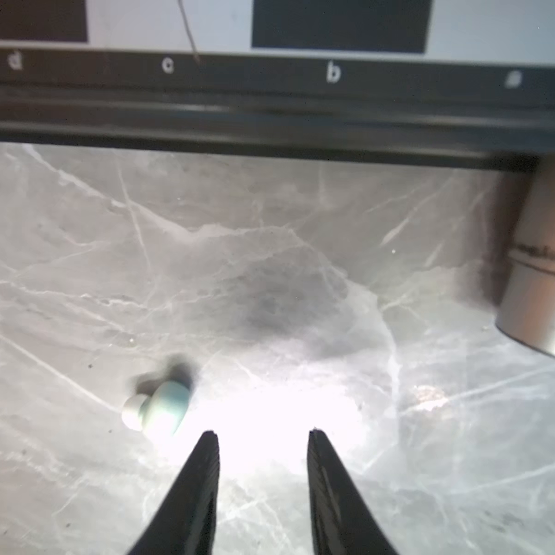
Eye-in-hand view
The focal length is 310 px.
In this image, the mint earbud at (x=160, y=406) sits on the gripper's left.
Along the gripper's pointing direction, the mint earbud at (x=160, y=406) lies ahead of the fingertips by 0.024 m.
